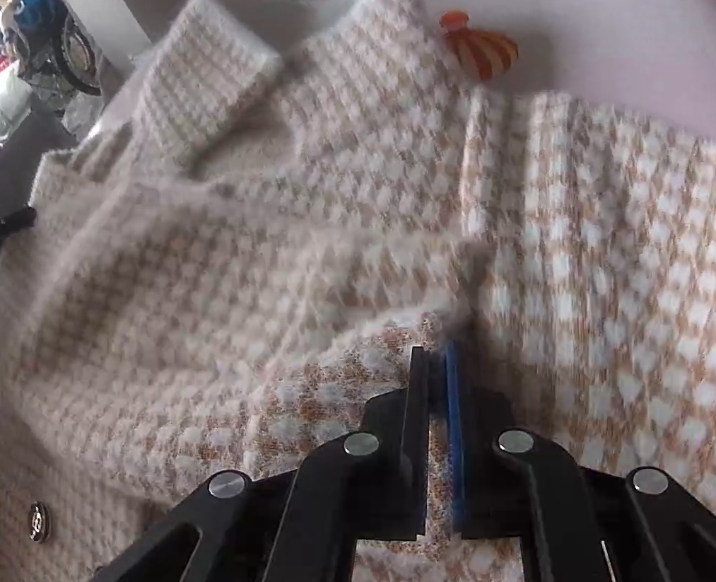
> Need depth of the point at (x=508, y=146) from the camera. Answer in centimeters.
Looks like 16.0cm.
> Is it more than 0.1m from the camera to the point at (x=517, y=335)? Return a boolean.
True
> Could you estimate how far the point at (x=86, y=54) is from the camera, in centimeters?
139.8cm.
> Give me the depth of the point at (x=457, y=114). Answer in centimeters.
I'd estimate 17.5cm.
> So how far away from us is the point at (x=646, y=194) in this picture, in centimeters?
Roughly 12.6cm.
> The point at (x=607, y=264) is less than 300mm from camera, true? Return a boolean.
True
